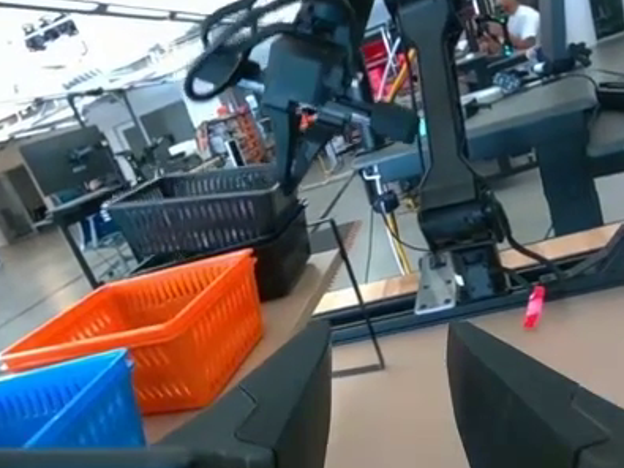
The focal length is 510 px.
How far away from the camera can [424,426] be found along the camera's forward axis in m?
0.44

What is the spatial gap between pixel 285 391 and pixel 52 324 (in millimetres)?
370

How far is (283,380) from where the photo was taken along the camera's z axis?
2.95 inches

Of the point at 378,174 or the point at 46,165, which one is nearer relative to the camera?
the point at 378,174

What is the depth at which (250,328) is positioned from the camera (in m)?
0.37

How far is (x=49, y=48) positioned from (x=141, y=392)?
16.807 feet

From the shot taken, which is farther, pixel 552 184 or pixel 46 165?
pixel 46 165

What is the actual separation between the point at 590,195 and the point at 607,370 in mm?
541

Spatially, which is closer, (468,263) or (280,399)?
(280,399)

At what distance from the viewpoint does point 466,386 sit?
8.8 cm

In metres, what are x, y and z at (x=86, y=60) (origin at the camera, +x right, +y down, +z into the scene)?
(-1.988, -1.527, 4.692)

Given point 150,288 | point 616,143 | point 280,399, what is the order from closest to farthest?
1. point 280,399
2. point 150,288
3. point 616,143

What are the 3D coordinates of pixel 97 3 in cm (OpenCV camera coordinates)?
(-179.2, -192.5, 445.4)

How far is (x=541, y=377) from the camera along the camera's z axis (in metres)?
0.07

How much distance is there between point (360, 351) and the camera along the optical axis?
23.77 inches

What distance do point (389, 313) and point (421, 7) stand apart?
1.213ft

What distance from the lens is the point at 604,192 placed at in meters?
0.88

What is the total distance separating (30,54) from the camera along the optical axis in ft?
15.16

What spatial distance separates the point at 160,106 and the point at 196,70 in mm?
4505

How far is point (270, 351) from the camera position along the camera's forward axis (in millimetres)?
360

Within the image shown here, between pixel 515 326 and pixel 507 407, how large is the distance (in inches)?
19.74

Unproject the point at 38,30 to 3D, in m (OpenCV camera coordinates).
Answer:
(-2.343, -1.745, 4.592)

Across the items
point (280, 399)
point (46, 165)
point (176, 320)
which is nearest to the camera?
point (280, 399)
